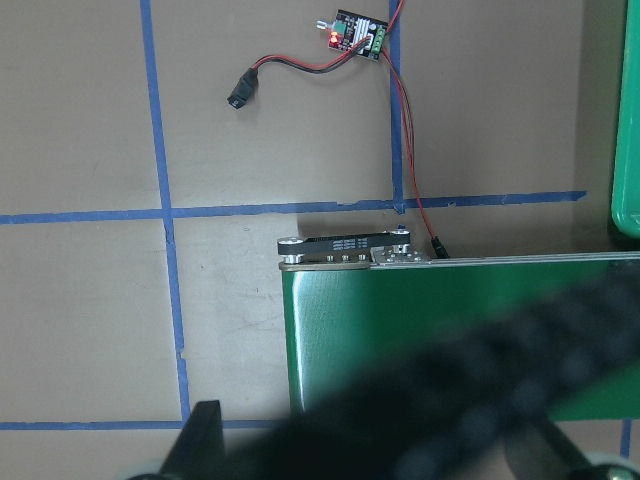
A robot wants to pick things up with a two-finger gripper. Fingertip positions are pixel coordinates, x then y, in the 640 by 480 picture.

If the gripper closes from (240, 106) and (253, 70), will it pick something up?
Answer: No

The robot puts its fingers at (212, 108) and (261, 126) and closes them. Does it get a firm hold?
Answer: No

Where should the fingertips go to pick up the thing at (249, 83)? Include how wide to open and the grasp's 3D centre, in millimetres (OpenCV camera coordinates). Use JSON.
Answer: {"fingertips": [[230, 78], [262, 99]], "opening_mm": 37, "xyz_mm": [-75, -150, 455]}

